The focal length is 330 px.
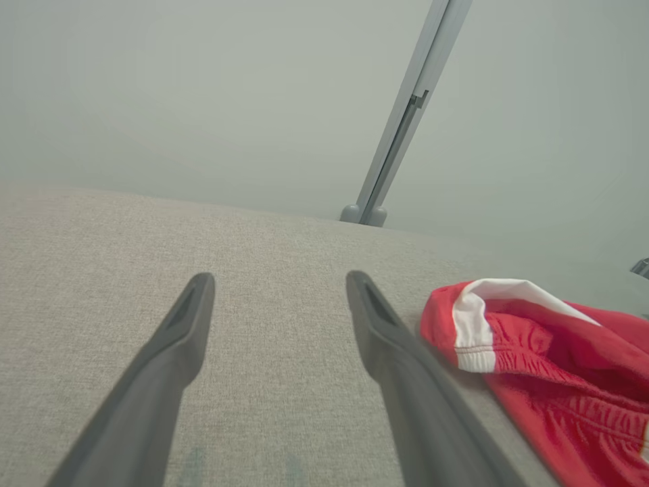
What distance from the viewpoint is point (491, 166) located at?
0.823 meters

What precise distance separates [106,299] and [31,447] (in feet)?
0.317

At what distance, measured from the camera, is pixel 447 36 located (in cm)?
63.5

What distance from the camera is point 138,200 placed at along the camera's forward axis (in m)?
0.343

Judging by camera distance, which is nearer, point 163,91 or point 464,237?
point 163,91

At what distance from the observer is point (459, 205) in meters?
0.874

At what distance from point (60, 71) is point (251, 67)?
12.71 inches

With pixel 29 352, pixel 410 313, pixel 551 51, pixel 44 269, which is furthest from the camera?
pixel 551 51

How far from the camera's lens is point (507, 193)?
34.63 inches

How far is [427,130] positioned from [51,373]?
2.457ft

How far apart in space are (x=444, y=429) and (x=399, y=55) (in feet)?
2.259

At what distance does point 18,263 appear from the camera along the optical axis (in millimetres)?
218

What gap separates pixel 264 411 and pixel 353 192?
2.088 feet

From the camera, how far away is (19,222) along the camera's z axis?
0.257 meters

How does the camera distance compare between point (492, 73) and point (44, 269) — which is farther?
point (492, 73)

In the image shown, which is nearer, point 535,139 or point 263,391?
point 263,391

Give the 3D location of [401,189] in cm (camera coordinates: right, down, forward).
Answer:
(18.0, -12.8, 81.6)

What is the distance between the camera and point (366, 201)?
2.646 ft

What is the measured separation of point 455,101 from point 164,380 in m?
0.781

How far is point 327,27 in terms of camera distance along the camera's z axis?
1.867 feet

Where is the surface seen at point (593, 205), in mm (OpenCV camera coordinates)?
(723, -103, 964)

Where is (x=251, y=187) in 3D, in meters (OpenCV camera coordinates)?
(-0.154, -0.120, 0.706)

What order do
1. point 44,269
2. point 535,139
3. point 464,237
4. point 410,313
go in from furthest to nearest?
1. point 464,237
2. point 535,139
3. point 410,313
4. point 44,269
